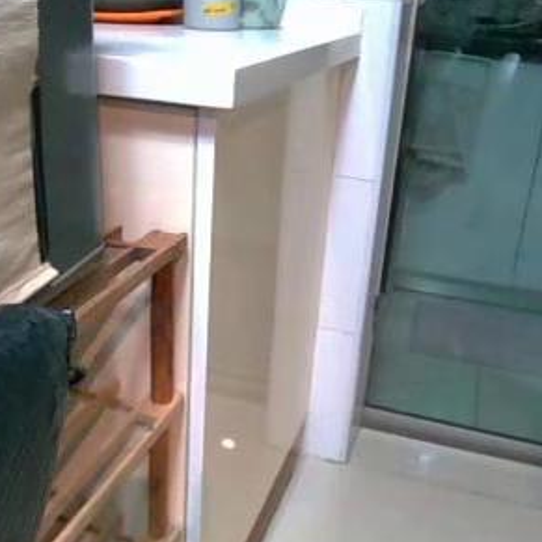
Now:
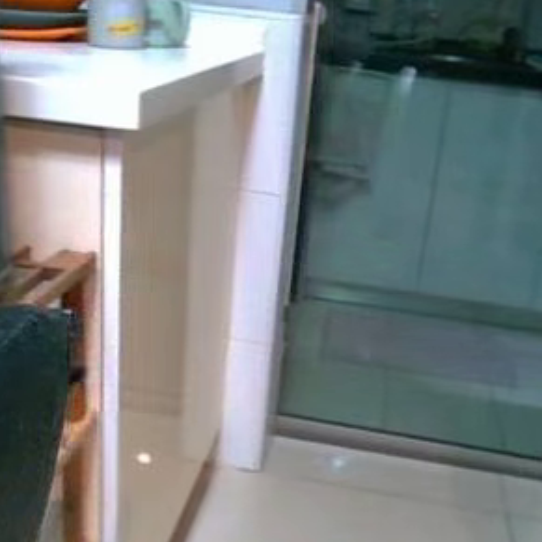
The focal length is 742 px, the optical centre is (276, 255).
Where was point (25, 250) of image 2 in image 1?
[117, 229]
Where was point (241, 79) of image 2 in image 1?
[336, 60]
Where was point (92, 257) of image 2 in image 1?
[182, 239]
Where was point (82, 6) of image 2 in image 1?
out of view
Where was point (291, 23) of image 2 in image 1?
[390, 3]
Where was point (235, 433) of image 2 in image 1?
[321, 422]
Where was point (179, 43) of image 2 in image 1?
[274, 25]
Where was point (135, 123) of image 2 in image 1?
[229, 102]
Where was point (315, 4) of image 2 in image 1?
out of view
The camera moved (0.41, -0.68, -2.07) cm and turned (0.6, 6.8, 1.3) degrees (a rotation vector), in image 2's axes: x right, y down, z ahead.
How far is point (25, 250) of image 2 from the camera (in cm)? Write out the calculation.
Same point in image 1: (117, 229)
Lens distortion: small
With the camera's turn undone = (117, 229) rotated by (-0.6, -6.8, -1.3) degrees = (22, 241)
Shift in y = 241 - 250 = -9 px, too small to triangulate
Depth by eye ≈ 70.7 cm
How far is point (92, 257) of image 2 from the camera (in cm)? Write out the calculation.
Same point in image 1: (182, 239)
Lens distortion: small
With the camera's turn undone = (182, 239) rotated by (-0.6, -6.8, -1.3) degrees = (90, 250)
Shift in y = 250 - 257 = -7 px, too small to triangulate
Depth by eye ≈ 71.5 cm
